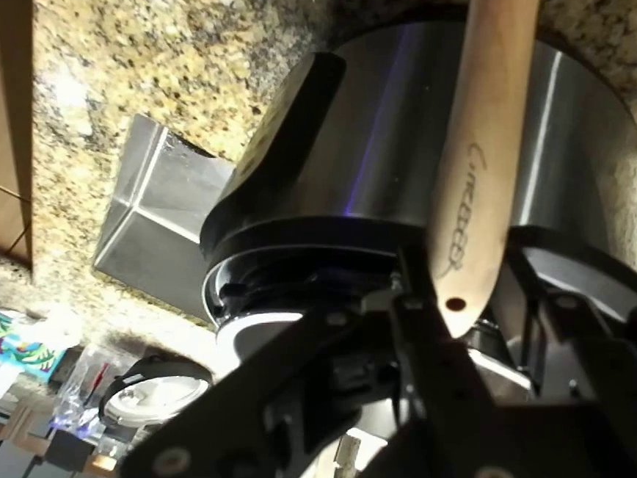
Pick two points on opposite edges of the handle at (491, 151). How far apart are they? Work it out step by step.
Physical size ~ 2.1 cm
Edge pixels: (444, 144), (518, 155)
Size in the image = sqrt((518 - 444)**2 + (155 - 144)**2) = 75 px
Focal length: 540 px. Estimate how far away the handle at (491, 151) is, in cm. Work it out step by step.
Depth = focal length * physical size / size in the image = 540 * 2.1 / 75 = 15.1 cm
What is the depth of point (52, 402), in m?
1.450
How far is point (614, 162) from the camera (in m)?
0.281
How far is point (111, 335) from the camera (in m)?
1.180
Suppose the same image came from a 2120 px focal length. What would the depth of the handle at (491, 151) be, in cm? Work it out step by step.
Depth = focal length * physical size / size in the image = 2120 * 2.1 / 75 = 59.4 cm
